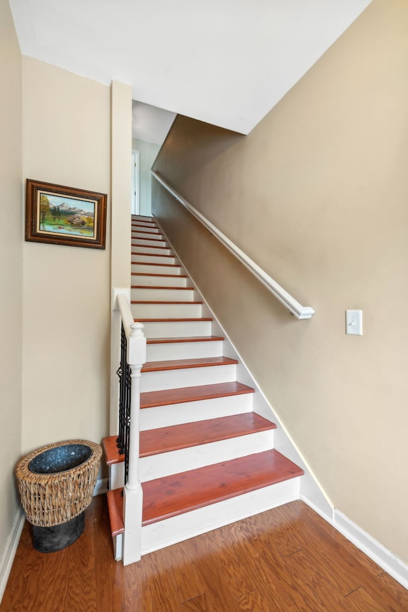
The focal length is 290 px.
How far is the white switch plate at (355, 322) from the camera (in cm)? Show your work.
Edge pixels: (354, 309), (354, 335)
Real size: about 11.8 cm
Size in the image = 335 - 309 = 26 px
Depth = focal length * real size / size in the image = 290 * 11.8 / 26 = 131.6 cm
